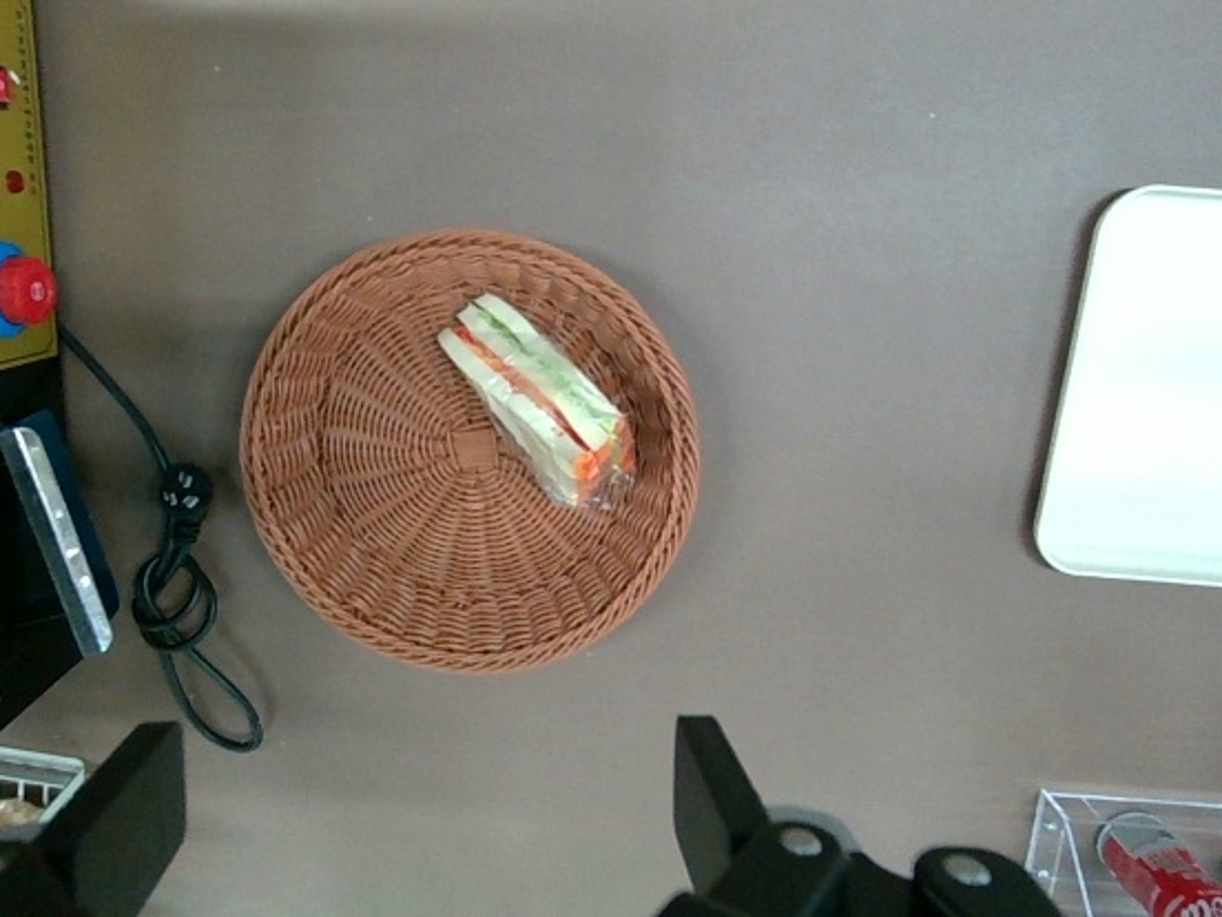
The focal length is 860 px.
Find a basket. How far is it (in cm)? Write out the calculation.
Pixel: (370, 519)
Edges: (240, 451), (698, 451)
Apparent size = 698 - 240 = 458 px
Real size: about 29.4 cm
Depth = focal length * real size / apparent size = 860 * 29.4 / 458 = 55.2 cm
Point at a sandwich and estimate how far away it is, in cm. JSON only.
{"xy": [539, 399], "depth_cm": 52.3}
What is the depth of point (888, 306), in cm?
57.2
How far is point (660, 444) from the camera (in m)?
0.56
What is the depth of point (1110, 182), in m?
0.55
